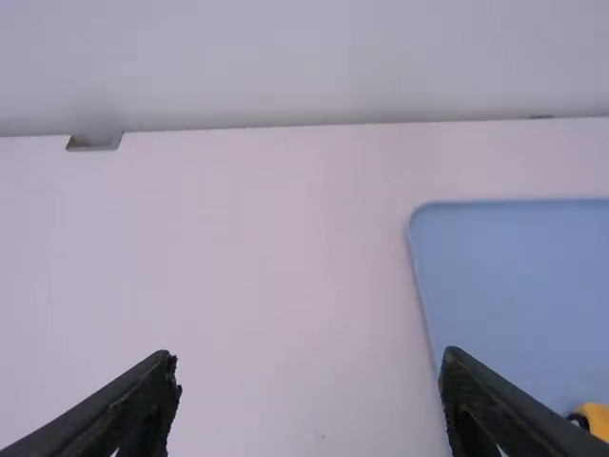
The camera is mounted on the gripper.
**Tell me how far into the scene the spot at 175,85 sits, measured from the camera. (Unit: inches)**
17.6 inches

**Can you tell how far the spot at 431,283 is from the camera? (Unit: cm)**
34.3 centimeters

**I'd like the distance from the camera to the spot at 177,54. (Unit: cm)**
41.8 centimeters

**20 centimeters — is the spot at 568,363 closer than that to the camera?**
No

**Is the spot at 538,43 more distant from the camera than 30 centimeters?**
Yes

